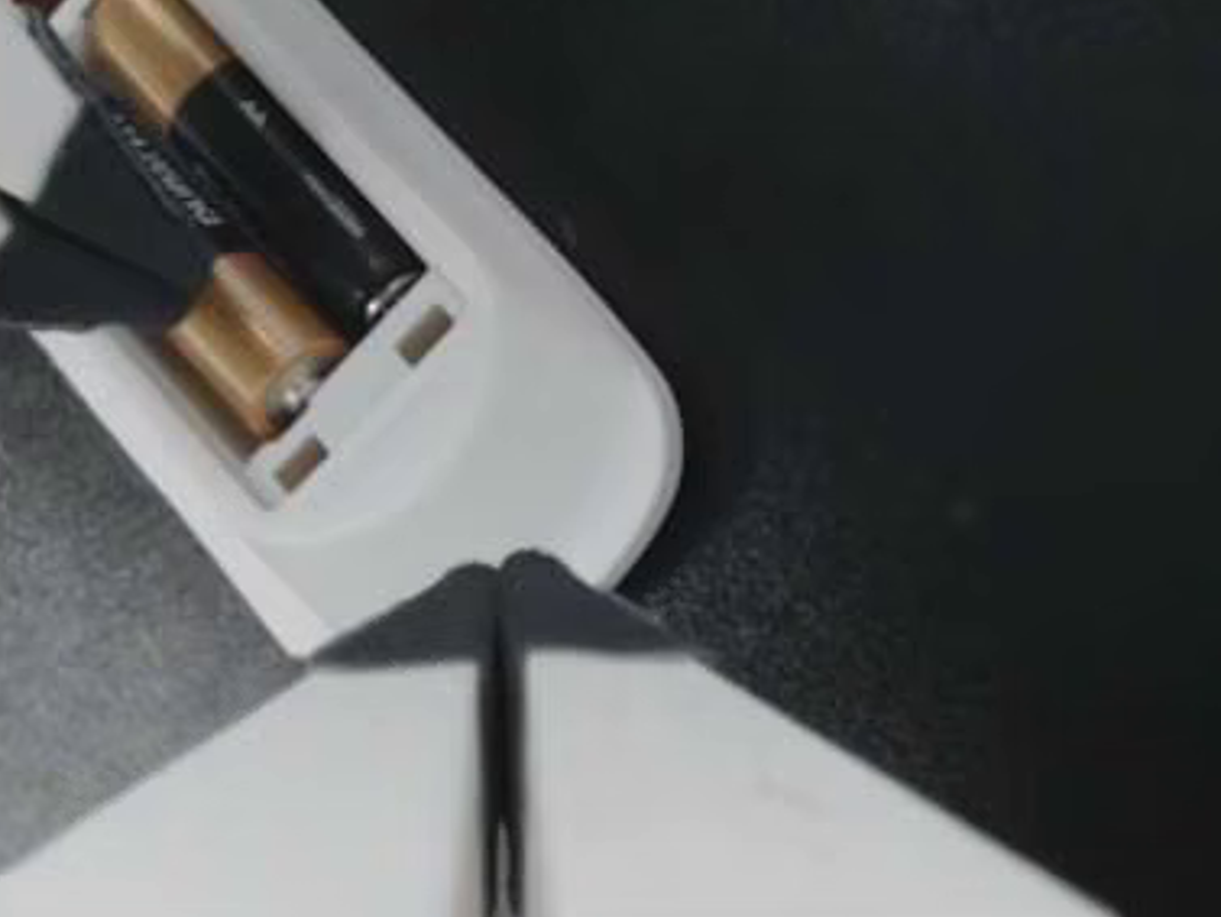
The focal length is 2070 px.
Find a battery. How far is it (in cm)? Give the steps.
Pixel: (160, 50)
Opposite edges: (217, 176), (287, 112)
Apparent span = sqrt((287 - 217)**2 + (176 - 112)**2) = 95 px
Real span ~ 1.1 cm
Distance = focal length * real span / apparent span = 2070 * 1.1 / 95 = 24.0 cm
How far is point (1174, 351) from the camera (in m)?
0.22
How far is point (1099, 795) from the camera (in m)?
0.22
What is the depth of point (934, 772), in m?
0.23
